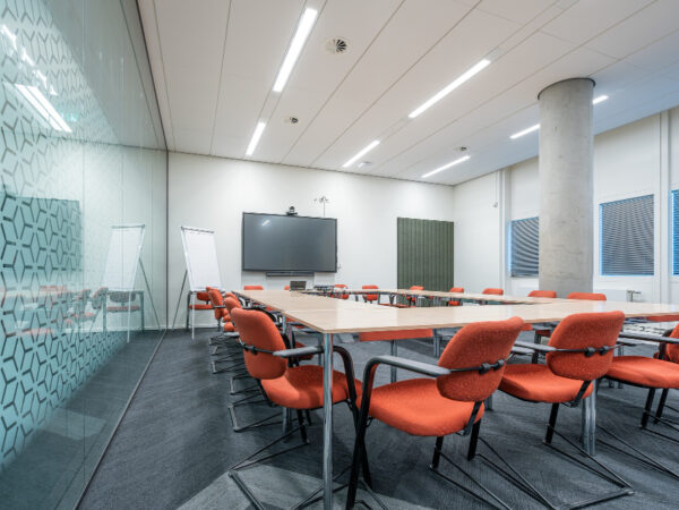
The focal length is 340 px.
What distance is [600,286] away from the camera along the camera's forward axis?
233 inches

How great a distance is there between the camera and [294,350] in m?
1.45

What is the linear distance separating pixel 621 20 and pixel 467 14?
1.45 metres

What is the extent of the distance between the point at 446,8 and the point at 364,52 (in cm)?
91

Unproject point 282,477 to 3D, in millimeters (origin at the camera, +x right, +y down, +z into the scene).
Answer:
(-279, 1087, 1683)

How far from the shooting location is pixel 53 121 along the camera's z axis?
49.4 inches

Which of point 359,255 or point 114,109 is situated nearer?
point 114,109

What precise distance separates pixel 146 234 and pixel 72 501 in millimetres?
2584

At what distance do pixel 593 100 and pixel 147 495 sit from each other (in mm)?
6076

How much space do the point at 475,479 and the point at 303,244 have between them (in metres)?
6.02

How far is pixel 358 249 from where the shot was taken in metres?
7.91

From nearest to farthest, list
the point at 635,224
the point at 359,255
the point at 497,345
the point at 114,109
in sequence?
1. the point at 497,345
2. the point at 114,109
3. the point at 635,224
4. the point at 359,255

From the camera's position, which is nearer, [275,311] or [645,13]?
[275,311]

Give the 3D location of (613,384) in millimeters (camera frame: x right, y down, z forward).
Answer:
(2526, 1193, 3168)

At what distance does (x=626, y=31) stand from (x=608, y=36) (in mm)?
139

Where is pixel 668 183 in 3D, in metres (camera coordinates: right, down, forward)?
(4.86, -1.06, 5.09)

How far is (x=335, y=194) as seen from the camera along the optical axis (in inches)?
308

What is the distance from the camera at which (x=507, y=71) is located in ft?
13.1

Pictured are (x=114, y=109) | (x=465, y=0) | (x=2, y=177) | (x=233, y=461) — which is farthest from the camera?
(x=465, y=0)

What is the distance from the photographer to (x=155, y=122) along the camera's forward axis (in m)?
4.58

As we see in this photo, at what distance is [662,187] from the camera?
5.12 metres

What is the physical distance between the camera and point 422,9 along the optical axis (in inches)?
122
